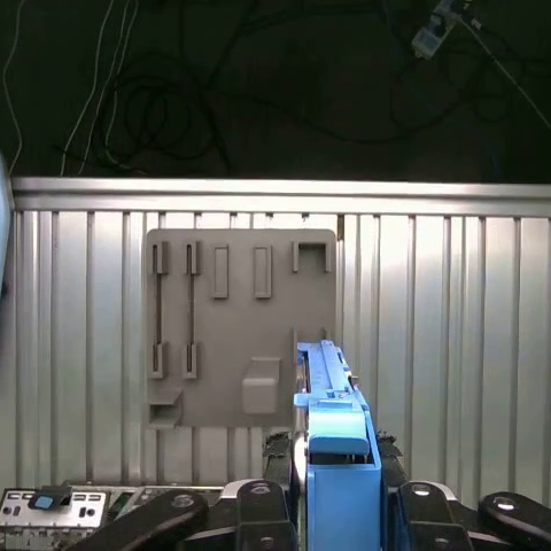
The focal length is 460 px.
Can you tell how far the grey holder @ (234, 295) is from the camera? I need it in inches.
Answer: 19.6 in.
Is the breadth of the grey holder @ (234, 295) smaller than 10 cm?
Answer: No.
